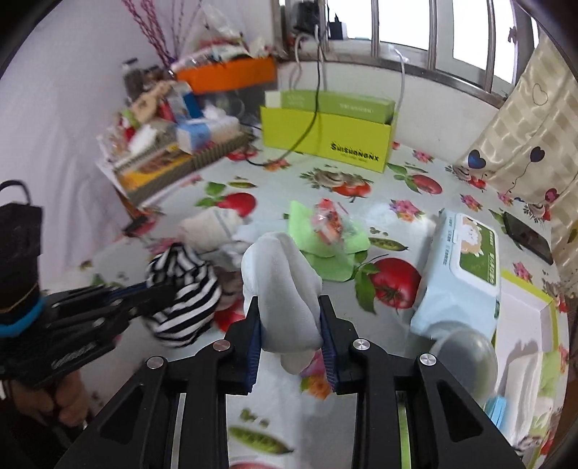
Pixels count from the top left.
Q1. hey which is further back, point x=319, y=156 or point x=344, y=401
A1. Point x=319, y=156.

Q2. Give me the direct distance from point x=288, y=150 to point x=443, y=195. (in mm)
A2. 330 mm.

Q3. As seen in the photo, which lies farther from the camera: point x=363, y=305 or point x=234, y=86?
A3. Point x=234, y=86.

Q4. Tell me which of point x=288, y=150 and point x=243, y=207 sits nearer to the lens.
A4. Point x=243, y=207.

